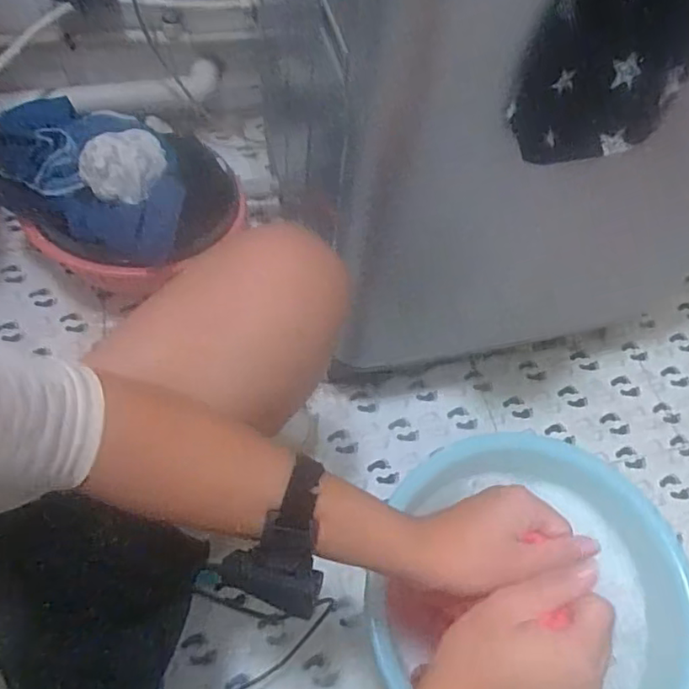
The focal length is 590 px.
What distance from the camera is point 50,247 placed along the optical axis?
0.879 metres

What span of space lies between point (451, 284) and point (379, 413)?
0.786 ft

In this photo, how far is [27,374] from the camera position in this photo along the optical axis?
13.22 inches

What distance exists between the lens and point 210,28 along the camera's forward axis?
1.086m

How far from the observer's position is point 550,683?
0.333 metres

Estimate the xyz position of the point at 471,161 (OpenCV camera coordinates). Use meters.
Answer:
(0.156, -0.226, 0.729)

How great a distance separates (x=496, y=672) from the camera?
345 mm

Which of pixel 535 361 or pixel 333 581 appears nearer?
pixel 333 581

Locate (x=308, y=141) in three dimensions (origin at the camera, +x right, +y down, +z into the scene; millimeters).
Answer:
(-74, -419, 1219)

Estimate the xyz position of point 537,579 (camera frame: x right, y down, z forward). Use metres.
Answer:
(0.122, 0.149, 0.374)

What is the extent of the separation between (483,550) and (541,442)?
1.008ft

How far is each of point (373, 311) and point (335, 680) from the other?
498mm

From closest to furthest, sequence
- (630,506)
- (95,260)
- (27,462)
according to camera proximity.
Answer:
(27,462)
(630,506)
(95,260)

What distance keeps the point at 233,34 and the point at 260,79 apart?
9.3cm

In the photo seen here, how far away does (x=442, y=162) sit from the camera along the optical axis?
741 mm

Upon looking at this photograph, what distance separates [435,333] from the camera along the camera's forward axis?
889 mm

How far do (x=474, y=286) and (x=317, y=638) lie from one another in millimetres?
523

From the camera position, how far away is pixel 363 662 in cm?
76.4

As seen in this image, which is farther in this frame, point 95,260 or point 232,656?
point 95,260

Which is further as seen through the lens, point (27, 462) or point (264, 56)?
point (264, 56)

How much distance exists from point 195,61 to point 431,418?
803 mm

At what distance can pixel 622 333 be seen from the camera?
1.040 meters

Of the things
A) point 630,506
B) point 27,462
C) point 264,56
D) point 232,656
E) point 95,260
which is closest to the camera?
point 27,462
